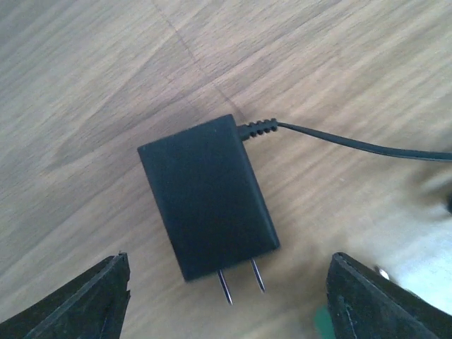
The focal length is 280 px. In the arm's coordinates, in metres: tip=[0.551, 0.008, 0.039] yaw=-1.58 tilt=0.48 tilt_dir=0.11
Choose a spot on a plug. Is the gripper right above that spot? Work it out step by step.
Plug: pixel (219, 225)
Spot straight below the gripper: (227, 271)
Error right in the picture: about -0.002 m
Error up in the picture: about 0.016 m
Picture right, in the arm's axes = (cos(yaw), sin(yaw)) = (cos(-1.58), sin(-1.58)) = (-0.009, -1.000)
Picture up, in the arm's axes = (-sin(yaw), cos(yaw)) = (1.000, -0.009)
Move = error right * picture right + error up * picture up = -0.002 * (-0.009, -1.000) + 0.016 * (1.000, -0.009) = (0.016, 0.002) m
Goal = tip + move = (0.551, 0.008) + (0.016, 0.002) = (0.567, 0.010) m
Distance to move = sqrt(0.016^2 + 0.002^2) = 0.016 m
Lined up (within 0.02 m)? 0.016 < 0.02, so yes
